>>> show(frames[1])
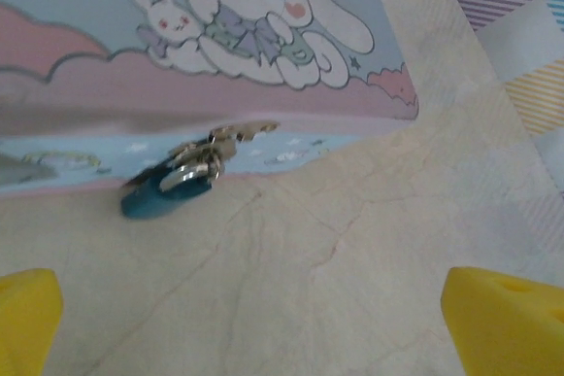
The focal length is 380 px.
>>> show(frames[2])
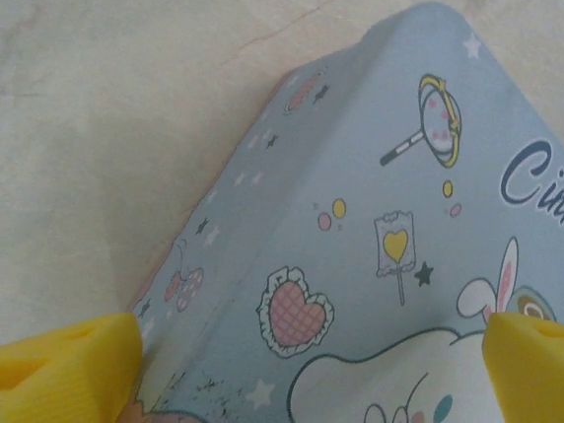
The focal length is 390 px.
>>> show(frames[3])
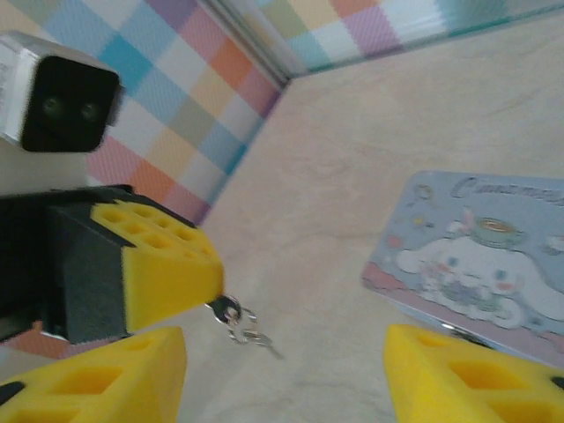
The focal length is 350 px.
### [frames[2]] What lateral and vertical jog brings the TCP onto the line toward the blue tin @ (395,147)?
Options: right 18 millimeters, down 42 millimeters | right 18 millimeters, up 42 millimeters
right 18 millimeters, up 42 millimeters

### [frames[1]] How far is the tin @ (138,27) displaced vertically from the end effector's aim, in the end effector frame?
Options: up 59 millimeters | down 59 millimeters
up 59 millimeters

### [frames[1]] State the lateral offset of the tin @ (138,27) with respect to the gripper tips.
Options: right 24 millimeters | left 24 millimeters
left 24 millimeters

